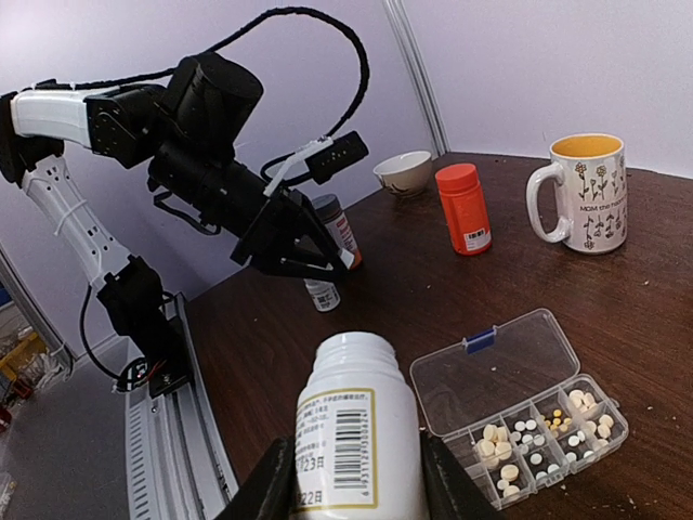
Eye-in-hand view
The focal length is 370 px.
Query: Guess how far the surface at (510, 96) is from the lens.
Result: 663 mm
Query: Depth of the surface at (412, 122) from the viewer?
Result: 876 mm
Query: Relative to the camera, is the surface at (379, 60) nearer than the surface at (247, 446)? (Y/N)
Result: N
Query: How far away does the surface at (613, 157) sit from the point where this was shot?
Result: 295 mm
